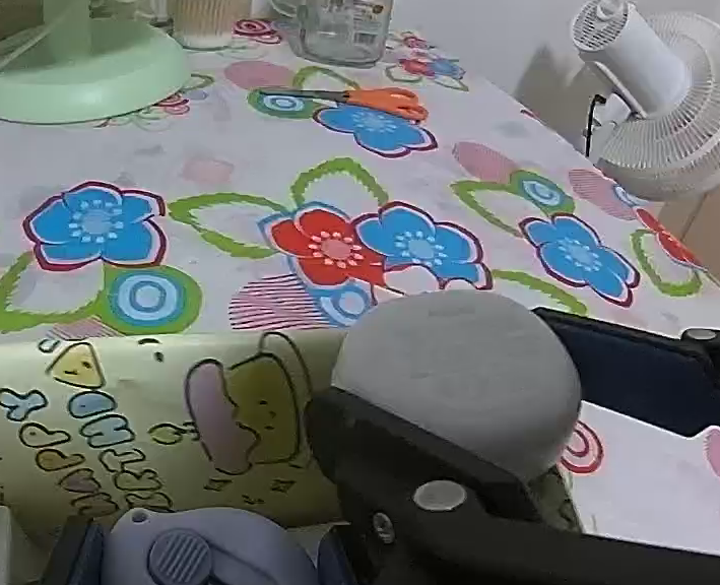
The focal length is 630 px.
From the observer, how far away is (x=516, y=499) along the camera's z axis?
8.0 centimetres

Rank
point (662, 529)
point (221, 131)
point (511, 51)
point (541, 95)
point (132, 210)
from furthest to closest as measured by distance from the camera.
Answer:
point (541, 95) > point (511, 51) > point (221, 131) > point (132, 210) > point (662, 529)

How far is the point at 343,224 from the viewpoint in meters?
0.345

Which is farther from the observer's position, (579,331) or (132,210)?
(132,210)

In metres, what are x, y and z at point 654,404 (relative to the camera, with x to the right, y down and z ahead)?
(0.064, 0.021, 0.123)

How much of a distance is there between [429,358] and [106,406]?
2.90 inches

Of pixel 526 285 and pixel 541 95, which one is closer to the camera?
pixel 526 285

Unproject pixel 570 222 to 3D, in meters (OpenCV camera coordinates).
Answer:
(0.144, -0.049, 0.407)

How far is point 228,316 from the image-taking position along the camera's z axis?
27.4cm

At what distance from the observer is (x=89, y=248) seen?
0.290 meters

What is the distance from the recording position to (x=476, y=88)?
54.4 cm

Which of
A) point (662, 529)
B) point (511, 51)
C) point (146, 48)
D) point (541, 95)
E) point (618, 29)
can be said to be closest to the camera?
point (662, 529)

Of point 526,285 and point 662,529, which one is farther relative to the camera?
point 526,285

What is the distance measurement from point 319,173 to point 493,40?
0.534 metres

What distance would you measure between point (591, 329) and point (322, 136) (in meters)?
0.312

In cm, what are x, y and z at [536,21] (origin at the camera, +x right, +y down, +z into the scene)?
(26.6, -38.0, 80.5)

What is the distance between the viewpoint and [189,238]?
30.9cm

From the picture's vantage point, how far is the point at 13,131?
0.361m

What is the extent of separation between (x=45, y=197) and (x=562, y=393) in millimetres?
297

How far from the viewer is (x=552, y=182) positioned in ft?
1.458

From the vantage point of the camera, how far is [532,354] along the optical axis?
12.7cm

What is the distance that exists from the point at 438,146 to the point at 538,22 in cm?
50.7

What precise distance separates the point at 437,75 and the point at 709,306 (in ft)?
1.002
